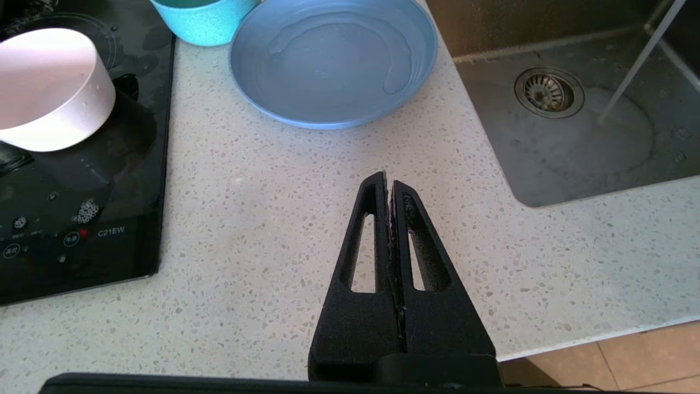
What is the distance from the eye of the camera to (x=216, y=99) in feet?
1.19

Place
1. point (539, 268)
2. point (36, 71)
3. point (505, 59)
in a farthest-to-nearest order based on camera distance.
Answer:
point (505, 59), point (36, 71), point (539, 268)

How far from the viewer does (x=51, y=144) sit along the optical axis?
1.094 feet

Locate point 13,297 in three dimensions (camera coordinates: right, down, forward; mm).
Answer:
(-266, 74, 272)

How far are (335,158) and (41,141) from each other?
0.908 feet

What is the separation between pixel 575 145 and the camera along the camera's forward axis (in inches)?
22.48

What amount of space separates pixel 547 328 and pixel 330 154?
216 millimetres

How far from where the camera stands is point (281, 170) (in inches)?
12.43

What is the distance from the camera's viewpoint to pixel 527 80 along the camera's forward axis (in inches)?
25.16

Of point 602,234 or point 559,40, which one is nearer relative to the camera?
point 602,234

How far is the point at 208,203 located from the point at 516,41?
0.65m

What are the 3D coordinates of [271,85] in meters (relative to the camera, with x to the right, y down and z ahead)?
(-0.085, -0.119, 0.362)

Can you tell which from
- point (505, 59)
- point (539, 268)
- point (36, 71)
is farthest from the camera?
point (505, 59)

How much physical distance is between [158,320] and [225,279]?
5.6cm

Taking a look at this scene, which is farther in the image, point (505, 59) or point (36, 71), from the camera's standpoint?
point (505, 59)

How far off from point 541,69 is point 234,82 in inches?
22.49

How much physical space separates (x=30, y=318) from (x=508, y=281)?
366mm

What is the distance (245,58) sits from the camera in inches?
14.62

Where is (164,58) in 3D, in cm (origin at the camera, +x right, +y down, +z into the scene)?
(-21.3, -16.1, 39.2)

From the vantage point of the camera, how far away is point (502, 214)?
0.28 m

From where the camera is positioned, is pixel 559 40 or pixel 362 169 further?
pixel 559 40

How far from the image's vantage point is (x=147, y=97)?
0.37 meters

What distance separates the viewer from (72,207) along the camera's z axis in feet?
1.01
